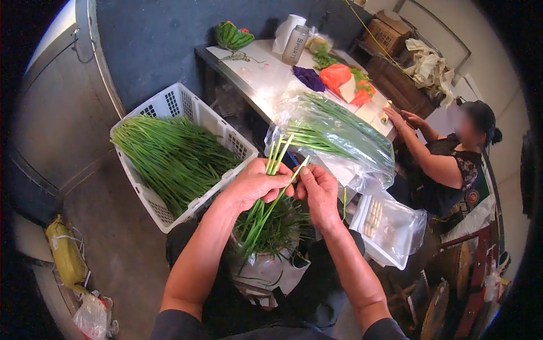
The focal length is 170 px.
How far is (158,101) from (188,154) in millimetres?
283

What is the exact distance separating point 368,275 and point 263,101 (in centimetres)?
52.2

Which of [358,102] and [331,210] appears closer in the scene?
[331,210]

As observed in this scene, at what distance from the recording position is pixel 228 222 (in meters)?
0.282

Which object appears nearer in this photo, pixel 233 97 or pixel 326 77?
pixel 326 77

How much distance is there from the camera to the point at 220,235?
0.903 ft

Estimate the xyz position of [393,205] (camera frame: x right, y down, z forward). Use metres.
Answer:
(0.517, 0.130, 0.589)

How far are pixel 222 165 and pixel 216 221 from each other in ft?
1.027

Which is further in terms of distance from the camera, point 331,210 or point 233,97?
point 233,97

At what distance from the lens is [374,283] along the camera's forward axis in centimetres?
25.9

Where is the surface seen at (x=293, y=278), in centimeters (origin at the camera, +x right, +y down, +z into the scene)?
(11.5, 52.2, 75.9)

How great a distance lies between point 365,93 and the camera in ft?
2.157

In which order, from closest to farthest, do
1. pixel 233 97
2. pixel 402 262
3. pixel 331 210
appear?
1. pixel 331 210
2. pixel 402 262
3. pixel 233 97

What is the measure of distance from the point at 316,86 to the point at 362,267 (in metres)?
0.619

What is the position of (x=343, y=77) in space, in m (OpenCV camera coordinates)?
(0.309, -0.407, 0.602)

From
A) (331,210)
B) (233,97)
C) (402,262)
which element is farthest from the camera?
(233,97)

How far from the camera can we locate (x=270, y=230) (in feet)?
1.947

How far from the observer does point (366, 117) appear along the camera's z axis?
2.025 feet

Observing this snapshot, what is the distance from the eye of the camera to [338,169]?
1.491ft

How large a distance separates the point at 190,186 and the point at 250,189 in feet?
1.010

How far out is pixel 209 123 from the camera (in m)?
0.562

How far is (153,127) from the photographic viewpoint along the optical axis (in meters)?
0.473

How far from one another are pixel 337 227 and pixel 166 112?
714 millimetres
